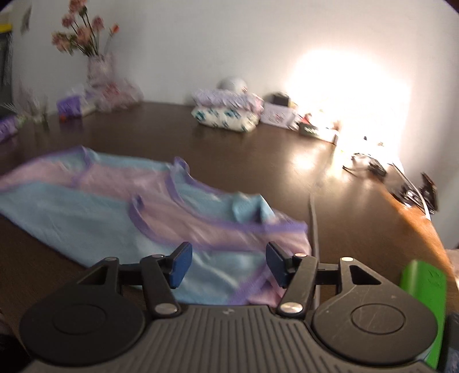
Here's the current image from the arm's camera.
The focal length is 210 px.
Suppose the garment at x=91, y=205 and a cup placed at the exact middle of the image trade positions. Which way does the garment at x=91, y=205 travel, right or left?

Right.

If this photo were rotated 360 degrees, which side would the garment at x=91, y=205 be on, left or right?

Left.

